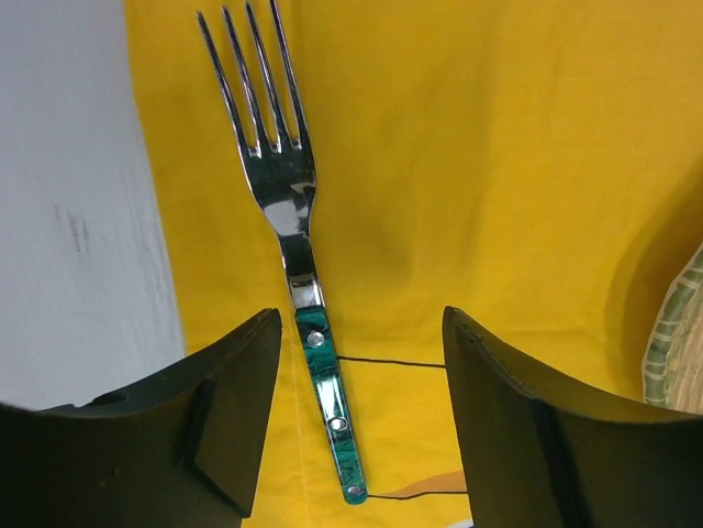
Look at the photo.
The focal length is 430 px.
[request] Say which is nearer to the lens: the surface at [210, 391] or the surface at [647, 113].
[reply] The surface at [210, 391]
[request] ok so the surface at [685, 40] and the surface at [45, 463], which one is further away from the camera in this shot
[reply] The surface at [685, 40]
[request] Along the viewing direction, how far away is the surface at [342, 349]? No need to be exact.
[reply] 0.18 m
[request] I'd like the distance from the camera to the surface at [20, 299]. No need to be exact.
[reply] 0.16 m
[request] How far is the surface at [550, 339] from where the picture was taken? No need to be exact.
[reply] 0.19 m
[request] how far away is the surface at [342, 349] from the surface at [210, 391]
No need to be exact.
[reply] 0.10 m
